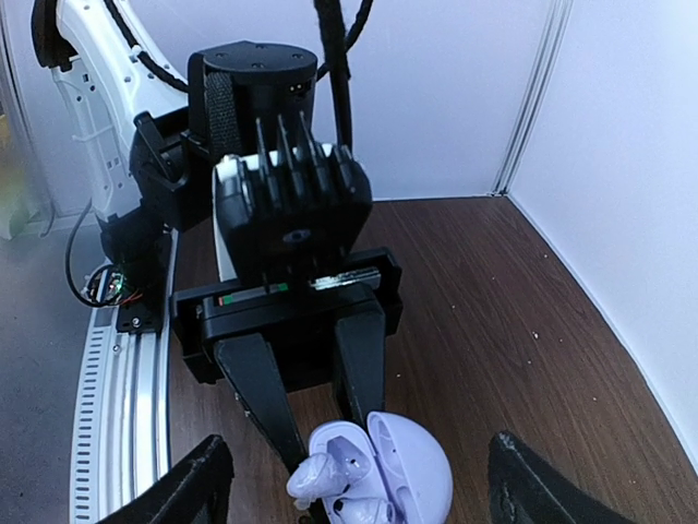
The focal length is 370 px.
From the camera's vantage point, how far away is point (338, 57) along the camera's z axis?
0.269 ft

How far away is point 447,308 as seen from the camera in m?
0.542

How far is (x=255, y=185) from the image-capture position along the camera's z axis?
0.240 feet

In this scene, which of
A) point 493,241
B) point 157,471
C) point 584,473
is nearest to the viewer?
point 157,471

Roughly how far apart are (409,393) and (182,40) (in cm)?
60.7

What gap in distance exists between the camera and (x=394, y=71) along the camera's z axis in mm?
600

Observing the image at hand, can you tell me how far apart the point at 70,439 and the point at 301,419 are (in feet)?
0.953

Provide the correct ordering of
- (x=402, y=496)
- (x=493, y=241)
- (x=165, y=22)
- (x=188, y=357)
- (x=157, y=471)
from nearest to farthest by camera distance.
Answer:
(x=402, y=496)
(x=188, y=357)
(x=157, y=471)
(x=165, y=22)
(x=493, y=241)

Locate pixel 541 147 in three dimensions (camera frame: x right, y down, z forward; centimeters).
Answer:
(40.7, -24.3, 71.0)

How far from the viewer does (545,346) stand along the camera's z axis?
19.91 inches

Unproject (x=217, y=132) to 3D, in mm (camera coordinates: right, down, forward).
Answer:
(-64, -59, 158)

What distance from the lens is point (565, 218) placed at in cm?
67.0

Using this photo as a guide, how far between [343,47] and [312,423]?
15.45 inches

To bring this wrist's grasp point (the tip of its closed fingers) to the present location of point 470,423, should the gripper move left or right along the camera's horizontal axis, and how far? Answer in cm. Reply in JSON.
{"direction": "right", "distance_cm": 14.1}

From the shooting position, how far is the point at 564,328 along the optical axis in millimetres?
535

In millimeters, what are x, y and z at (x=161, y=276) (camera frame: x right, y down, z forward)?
(-286, 25, 501)

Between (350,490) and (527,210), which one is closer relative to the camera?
(350,490)

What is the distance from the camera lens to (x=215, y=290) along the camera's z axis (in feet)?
0.463

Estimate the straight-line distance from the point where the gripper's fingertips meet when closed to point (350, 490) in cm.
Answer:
1.8

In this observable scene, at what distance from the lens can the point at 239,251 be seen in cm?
8.6

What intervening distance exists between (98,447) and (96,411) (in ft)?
0.158

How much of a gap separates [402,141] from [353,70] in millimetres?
184

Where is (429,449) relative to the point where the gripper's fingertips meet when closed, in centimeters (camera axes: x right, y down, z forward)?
(2.0, 0.1, 0.5)

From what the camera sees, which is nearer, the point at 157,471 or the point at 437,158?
the point at 157,471

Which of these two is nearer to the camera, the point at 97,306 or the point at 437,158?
the point at 97,306

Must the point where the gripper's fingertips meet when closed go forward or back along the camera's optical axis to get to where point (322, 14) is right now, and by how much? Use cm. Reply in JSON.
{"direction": "back", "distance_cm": 1.8}

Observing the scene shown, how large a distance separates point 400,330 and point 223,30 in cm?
52.7
